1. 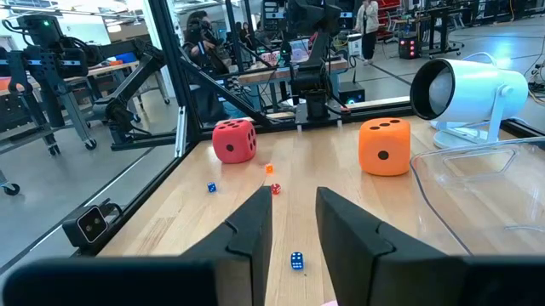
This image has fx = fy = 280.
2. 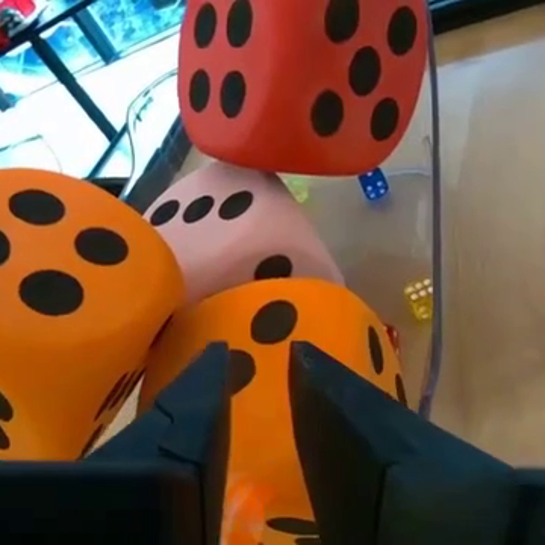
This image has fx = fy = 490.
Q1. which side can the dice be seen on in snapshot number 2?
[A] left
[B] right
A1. A

